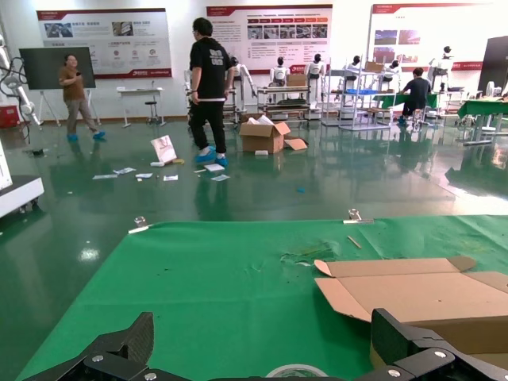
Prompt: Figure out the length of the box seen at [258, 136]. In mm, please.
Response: Looks like 546 millimeters.

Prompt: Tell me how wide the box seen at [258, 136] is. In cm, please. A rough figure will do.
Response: It measures about 33 centimeters.

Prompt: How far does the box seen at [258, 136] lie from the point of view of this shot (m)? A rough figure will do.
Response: The depth is 4.05 meters.

